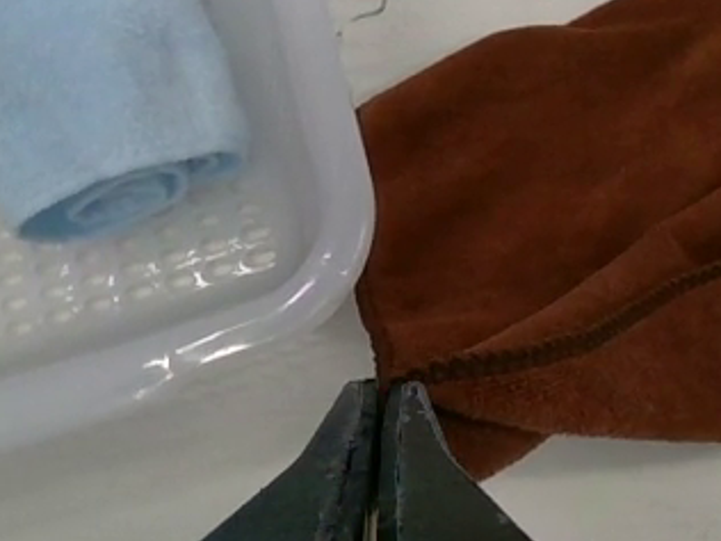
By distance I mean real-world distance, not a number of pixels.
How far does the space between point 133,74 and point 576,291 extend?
0.522 feet

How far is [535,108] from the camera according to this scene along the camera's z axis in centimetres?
31.9

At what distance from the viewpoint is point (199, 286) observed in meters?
0.337

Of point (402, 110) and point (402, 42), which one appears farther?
point (402, 42)

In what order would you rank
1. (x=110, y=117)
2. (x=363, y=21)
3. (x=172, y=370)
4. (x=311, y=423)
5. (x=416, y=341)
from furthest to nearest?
1. (x=363, y=21)
2. (x=311, y=423)
3. (x=416, y=341)
4. (x=110, y=117)
5. (x=172, y=370)

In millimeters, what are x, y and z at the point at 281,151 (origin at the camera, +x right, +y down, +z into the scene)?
(-29, -44, 331)

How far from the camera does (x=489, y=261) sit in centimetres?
31.1

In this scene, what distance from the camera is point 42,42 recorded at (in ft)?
0.930

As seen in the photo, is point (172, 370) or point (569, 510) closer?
point (172, 370)

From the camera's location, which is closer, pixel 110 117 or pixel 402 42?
pixel 110 117

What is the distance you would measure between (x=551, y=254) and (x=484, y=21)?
0.098 metres

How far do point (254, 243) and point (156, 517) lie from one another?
0.104m

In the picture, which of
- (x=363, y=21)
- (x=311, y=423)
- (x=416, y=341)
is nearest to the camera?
(x=416, y=341)

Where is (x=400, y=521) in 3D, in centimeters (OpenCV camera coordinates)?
(0.4, 2.5, 8.8)

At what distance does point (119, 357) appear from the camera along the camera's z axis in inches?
9.20

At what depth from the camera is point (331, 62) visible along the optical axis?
24.1cm

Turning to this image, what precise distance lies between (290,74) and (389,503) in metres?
0.167

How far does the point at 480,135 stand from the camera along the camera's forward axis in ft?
1.046

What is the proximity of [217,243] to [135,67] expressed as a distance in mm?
78

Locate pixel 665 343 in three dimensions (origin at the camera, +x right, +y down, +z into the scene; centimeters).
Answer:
(10.2, 2.4, 29.0)

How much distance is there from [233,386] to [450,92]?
0.132m

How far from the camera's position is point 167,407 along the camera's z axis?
0.333 metres

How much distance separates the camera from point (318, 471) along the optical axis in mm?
104
